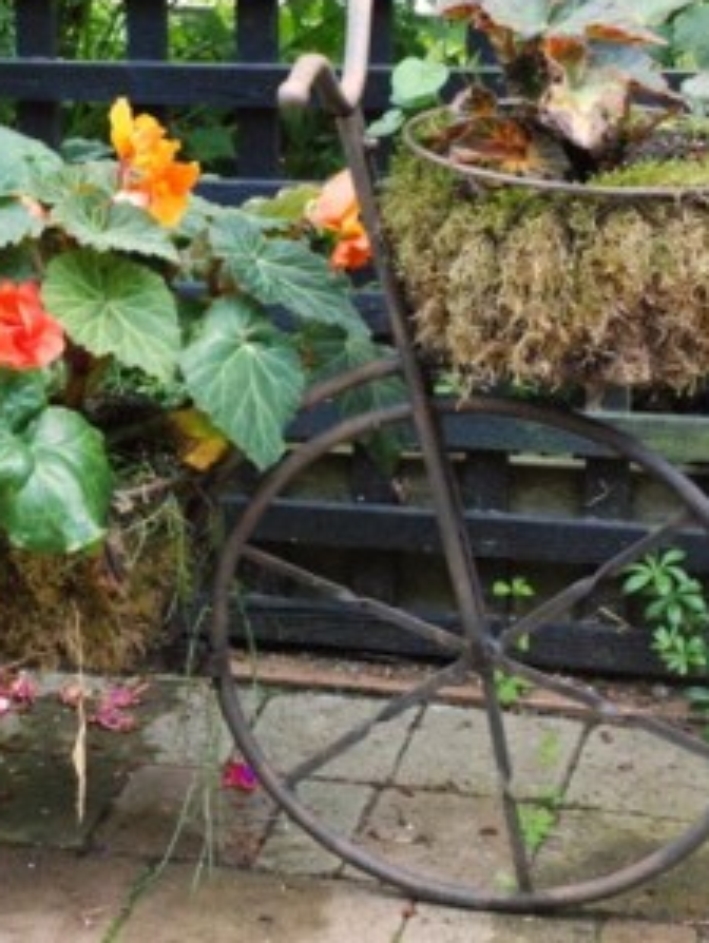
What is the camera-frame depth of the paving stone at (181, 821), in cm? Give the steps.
Edges: (112, 805), (265, 829)
Real size across the line of sight: about 25.4 cm
Size in the image = sqrt((265 - 112)^2 + (829 - 805)^2) = 155 px
Focal length: about 2480 px
Distance from the camera = focal length * real size / size in the image = 2480 * 25.4 / 155 = 406.4 cm
